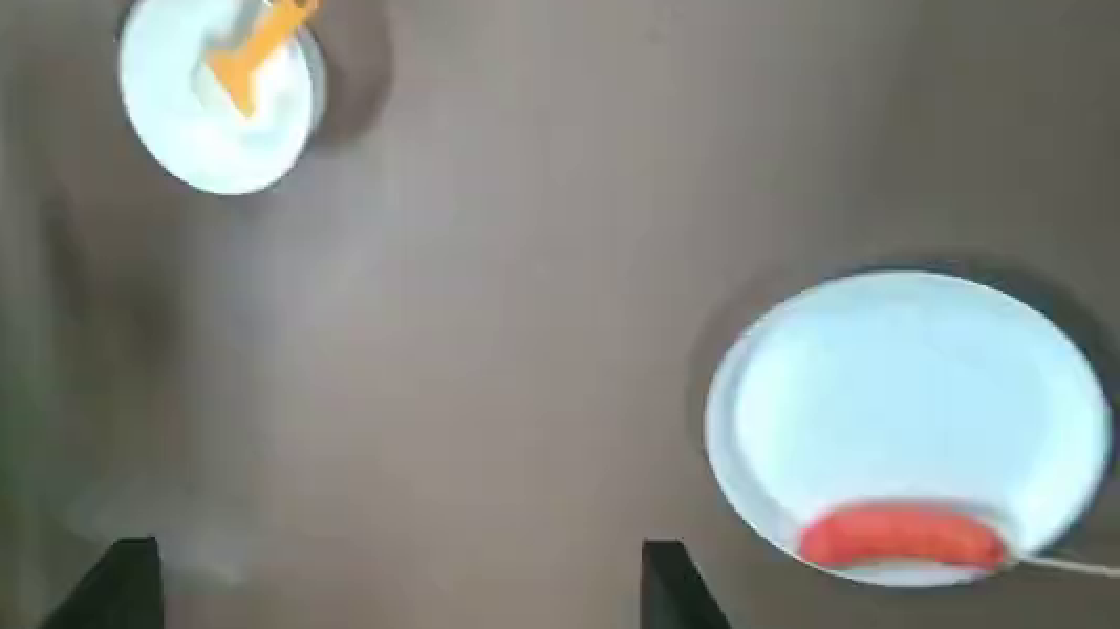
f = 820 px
Q: Set the gripper width for the red sausage: how wide is it in mm?
A: 29 mm
